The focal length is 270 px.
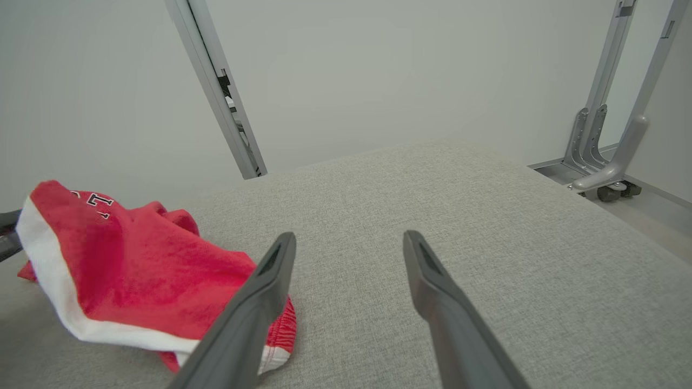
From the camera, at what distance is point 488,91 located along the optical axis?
2.293ft

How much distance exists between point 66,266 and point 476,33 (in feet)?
2.606

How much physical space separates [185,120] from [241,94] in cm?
14.1

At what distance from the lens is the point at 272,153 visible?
27.26 inches

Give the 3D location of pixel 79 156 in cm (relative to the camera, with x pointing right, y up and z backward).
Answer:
(-60.9, 8.4, -58.7)

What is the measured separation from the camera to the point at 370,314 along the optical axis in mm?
184

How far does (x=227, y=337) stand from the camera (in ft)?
0.205

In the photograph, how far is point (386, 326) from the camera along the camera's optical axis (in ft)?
0.573

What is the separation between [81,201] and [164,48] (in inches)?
19.41

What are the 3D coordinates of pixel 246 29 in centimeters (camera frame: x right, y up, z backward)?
(-20.3, 34.2, -54.5)

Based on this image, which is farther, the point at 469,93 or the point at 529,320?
the point at 469,93

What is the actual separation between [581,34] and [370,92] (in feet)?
1.887

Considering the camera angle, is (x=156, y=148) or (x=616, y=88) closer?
(x=156, y=148)

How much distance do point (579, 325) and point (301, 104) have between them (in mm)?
622

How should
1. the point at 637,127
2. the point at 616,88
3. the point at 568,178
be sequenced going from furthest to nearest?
the point at 568,178 > the point at 616,88 > the point at 637,127

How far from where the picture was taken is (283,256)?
0.297 ft

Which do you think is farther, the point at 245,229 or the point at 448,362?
the point at 245,229

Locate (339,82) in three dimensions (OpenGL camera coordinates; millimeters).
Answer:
(-12, 263, -630)

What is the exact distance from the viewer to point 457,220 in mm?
252

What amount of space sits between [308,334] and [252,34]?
0.594 meters

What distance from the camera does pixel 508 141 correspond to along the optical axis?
797 mm

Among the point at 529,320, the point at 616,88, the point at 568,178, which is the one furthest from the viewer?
the point at 568,178

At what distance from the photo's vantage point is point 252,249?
25.8 cm
